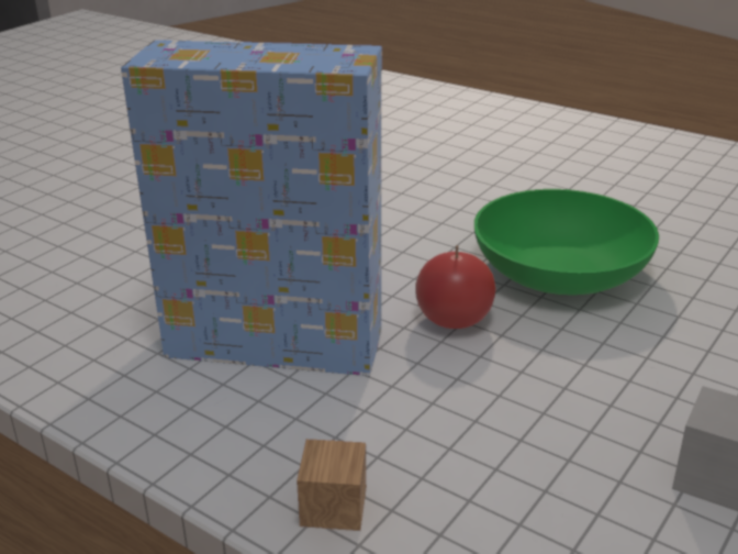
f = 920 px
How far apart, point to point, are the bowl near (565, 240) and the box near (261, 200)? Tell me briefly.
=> Just about 33.2 cm.
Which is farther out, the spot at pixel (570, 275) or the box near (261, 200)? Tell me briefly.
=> The farther one is the spot at pixel (570, 275).
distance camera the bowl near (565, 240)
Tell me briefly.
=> Approximately 83.0 cm.
